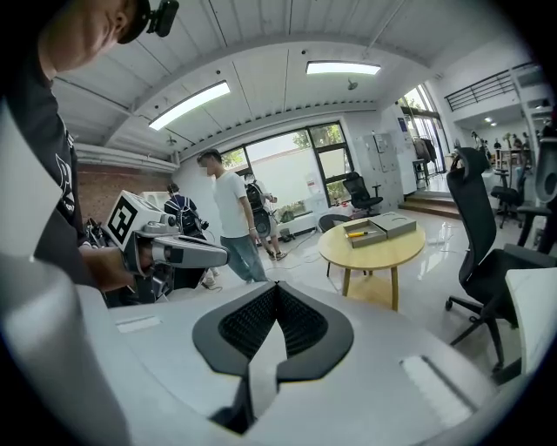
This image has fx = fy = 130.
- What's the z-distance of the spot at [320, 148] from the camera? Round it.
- 121 in
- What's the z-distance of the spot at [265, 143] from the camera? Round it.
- 120 in
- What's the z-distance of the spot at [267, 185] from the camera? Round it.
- 126 in
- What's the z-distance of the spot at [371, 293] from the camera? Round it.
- 29 in
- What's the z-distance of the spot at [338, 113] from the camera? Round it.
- 104 in
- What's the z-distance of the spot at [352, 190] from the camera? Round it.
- 106 in
